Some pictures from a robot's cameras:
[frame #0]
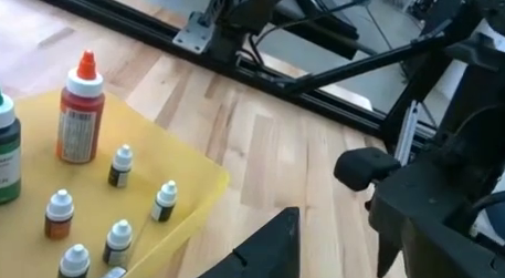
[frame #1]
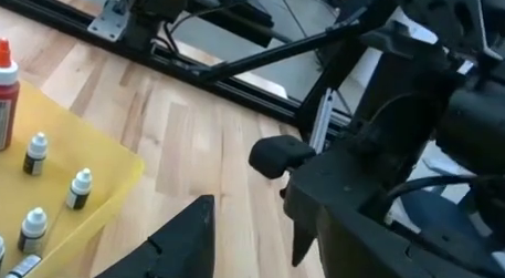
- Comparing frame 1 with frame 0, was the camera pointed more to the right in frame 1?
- yes
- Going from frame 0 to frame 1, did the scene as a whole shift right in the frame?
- no
